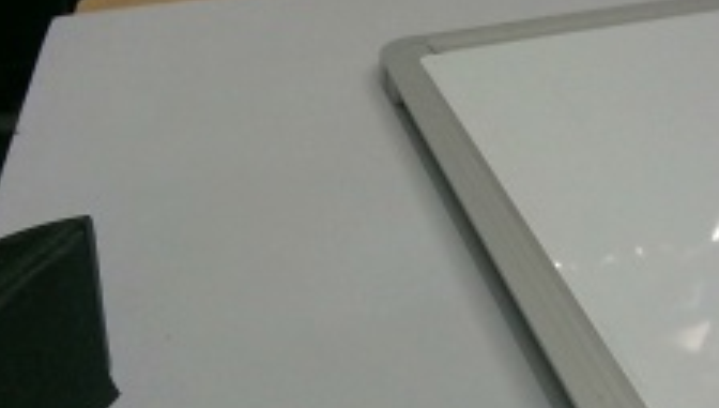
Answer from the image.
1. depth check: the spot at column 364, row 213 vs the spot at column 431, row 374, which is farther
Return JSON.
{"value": "spot at column 364, row 213"}
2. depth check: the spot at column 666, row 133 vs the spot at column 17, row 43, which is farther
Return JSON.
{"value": "spot at column 17, row 43"}
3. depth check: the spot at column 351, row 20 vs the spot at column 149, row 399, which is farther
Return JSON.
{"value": "spot at column 351, row 20"}
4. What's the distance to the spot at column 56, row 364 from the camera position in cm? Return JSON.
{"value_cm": 7.8}
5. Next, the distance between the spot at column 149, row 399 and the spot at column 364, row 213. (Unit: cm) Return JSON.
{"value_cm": 9.7}
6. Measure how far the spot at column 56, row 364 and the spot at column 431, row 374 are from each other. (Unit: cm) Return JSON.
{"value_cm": 12.9}
